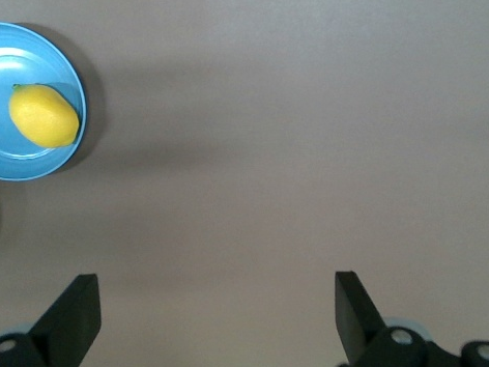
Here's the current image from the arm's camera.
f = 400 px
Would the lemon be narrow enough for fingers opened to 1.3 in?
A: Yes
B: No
B
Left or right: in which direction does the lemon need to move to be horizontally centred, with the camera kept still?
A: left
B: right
B
